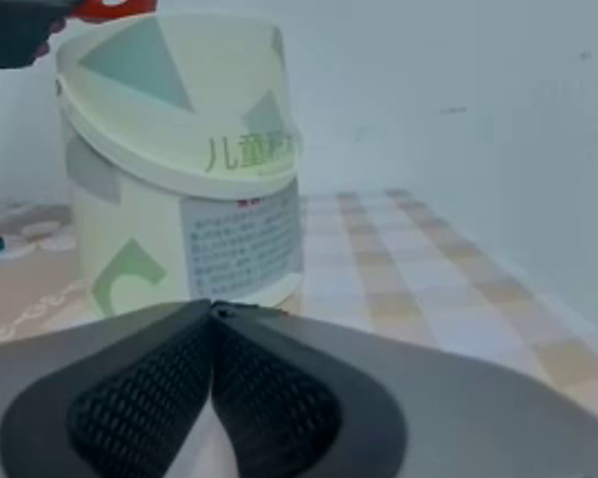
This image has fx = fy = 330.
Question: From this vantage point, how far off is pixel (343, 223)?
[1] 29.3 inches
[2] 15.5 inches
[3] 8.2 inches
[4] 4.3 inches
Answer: [2] 15.5 inches

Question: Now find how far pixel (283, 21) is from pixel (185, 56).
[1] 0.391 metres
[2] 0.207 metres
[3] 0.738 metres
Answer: [1] 0.391 metres

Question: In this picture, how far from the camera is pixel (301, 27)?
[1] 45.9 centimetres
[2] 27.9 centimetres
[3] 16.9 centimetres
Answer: [1] 45.9 centimetres

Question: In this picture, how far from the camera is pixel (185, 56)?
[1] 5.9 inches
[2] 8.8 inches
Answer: [1] 5.9 inches

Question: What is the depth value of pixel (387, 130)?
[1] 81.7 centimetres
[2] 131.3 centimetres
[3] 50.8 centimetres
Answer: [3] 50.8 centimetres

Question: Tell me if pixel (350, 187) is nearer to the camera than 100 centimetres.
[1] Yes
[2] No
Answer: [1] Yes

